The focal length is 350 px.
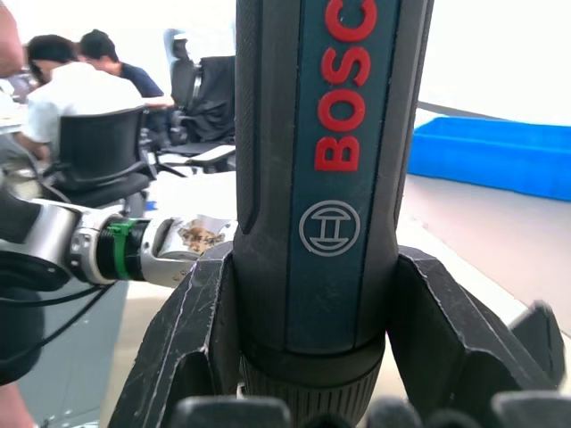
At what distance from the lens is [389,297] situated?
7.9cm

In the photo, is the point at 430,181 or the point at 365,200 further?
the point at 430,181

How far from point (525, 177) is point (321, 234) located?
612mm

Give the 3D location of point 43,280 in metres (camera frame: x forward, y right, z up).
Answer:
(0.293, -0.205, -0.060)

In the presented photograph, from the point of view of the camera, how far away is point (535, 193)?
0.55m

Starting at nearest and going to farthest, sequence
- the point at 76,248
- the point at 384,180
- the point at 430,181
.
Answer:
the point at 384,180, the point at 76,248, the point at 430,181

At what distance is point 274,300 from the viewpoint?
0.238 feet

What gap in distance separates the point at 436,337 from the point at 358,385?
2.8 centimetres

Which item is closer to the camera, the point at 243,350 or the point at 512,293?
the point at 243,350

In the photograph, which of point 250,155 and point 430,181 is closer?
point 250,155

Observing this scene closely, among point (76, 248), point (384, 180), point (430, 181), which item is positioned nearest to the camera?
point (384, 180)

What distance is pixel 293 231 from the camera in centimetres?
6.6

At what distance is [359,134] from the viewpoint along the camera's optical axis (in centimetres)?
6.1

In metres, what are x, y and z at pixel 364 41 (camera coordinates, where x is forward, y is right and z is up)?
(0.057, 0.013, 0.028)

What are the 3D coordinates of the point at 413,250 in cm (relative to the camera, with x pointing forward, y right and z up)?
(8.0, 2.9, -0.9)

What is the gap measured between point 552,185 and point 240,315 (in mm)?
619

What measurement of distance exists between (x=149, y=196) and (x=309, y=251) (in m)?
0.67

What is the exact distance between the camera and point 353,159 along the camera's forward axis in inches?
2.44

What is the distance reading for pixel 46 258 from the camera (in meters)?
0.29

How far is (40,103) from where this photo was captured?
4.395 feet

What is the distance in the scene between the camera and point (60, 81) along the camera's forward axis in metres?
1.38
